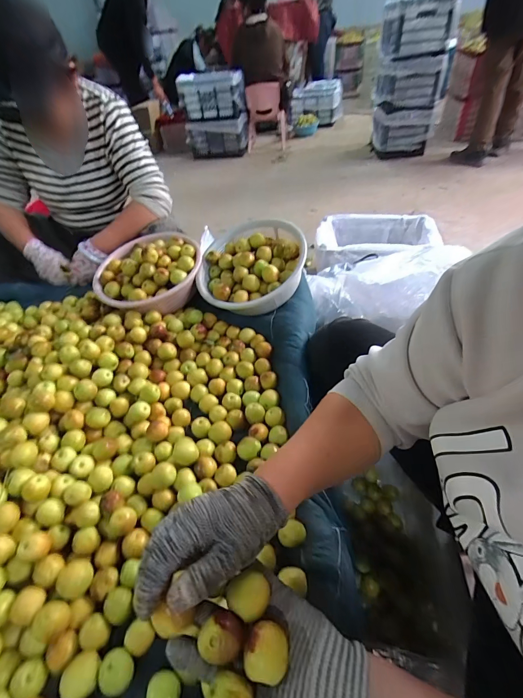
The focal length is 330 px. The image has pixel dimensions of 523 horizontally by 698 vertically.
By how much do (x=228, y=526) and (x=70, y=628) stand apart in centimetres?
26.8

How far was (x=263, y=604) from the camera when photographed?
279mm

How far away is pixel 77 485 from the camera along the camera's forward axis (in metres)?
0.46

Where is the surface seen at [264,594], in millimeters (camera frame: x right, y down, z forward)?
(3, 211, 284)

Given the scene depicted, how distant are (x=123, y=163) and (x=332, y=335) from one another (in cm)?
77.8

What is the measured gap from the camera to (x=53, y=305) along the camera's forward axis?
86.4 cm

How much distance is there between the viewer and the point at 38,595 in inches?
14.84

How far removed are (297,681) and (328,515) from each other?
232mm

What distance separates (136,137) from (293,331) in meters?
0.73

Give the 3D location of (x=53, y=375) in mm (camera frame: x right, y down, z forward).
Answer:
(-363, 47, 578)

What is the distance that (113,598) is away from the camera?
0.39m

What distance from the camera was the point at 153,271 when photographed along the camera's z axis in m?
0.73

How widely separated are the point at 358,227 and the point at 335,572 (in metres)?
1.26

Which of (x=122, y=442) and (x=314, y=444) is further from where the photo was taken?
(x=122, y=442)

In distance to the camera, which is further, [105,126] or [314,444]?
[105,126]

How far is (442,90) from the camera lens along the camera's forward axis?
2.16 metres

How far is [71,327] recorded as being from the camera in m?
0.69

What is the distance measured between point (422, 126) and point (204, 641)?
2.91 meters

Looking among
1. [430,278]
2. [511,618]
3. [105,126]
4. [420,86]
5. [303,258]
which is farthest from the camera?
[420,86]

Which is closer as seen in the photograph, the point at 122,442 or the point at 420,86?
the point at 122,442

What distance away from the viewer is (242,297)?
675 millimetres

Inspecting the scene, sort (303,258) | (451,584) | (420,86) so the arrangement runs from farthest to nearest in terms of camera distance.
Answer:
(420,86) > (303,258) > (451,584)

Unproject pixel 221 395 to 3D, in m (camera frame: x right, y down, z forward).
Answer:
(-0.073, 0.084, 0.605)
